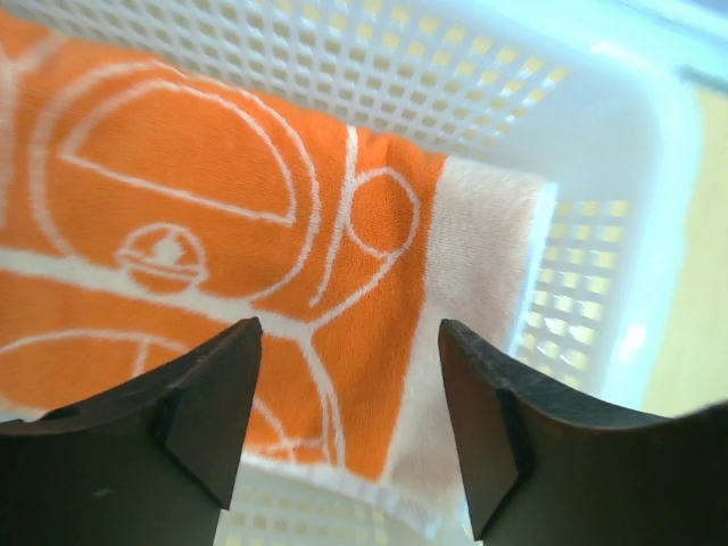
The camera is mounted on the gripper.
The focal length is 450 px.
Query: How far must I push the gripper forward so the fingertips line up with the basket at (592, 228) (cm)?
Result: 4.7 centimetres
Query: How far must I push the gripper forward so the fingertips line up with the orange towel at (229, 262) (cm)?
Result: 5.7 centimetres
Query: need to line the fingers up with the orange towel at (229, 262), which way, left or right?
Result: Left
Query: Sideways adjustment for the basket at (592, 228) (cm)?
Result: 9.7 centimetres right
